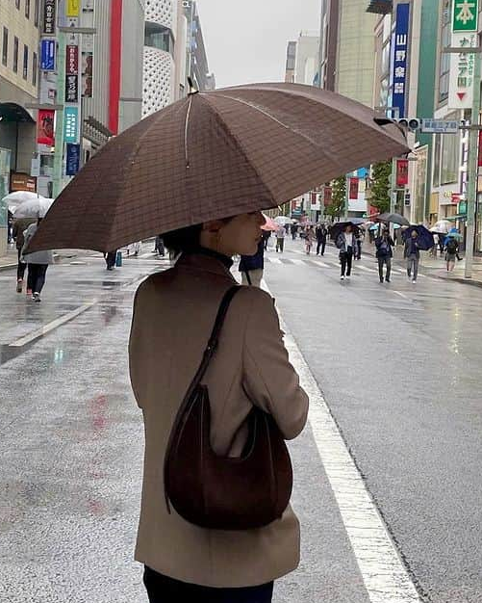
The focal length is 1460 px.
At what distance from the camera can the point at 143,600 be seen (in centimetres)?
589

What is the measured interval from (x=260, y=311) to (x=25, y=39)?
68255 millimetres

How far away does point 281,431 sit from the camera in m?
3.00

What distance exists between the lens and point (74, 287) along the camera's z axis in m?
32.1

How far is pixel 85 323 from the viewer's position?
21356 millimetres

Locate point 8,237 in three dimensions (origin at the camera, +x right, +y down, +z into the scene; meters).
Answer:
(-8.47, -2.33, 53.09)

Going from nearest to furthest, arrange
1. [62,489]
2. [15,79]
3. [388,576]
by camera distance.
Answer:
[388,576] < [62,489] < [15,79]

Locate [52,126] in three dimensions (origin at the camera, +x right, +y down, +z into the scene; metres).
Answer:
(-8.84, -8.17, 68.72)

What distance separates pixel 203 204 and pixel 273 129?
36 centimetres

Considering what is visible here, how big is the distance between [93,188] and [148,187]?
10.2 inches

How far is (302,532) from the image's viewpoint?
738 centimetres

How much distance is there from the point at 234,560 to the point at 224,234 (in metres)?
0.69

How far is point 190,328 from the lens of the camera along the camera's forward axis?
10.1 feet

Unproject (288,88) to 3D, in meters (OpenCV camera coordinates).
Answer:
(0.12, -0.53, 3.67)

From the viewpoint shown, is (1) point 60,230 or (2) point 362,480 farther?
(2) point 362,480

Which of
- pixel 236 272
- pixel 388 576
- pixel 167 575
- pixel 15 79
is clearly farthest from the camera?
pixel 15 79

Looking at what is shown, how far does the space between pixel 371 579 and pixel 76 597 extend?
52.2 inches

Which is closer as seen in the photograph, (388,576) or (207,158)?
(207,158)

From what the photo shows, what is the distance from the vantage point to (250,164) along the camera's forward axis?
312 centimetres

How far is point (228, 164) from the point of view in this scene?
314cm

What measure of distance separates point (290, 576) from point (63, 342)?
11.9m

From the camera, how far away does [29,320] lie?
21605mm

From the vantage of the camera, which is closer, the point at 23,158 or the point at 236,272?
the point at 236,272
